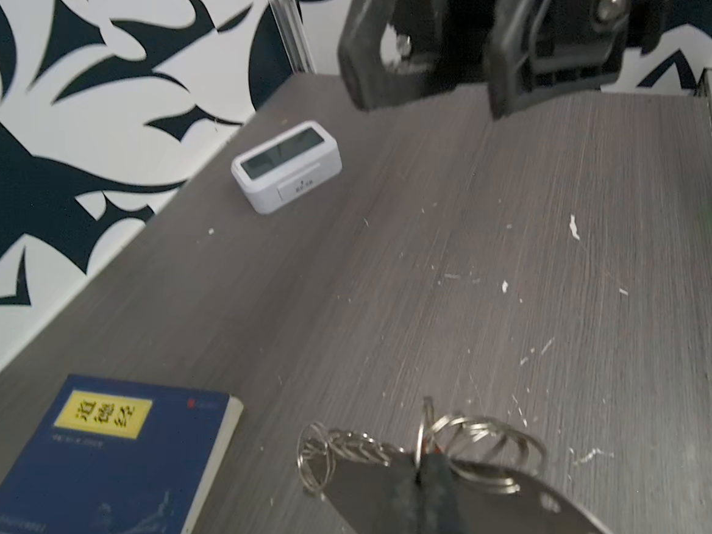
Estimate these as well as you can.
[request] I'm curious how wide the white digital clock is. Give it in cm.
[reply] approx. 8cm
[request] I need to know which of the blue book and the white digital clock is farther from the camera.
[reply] the white digital clock
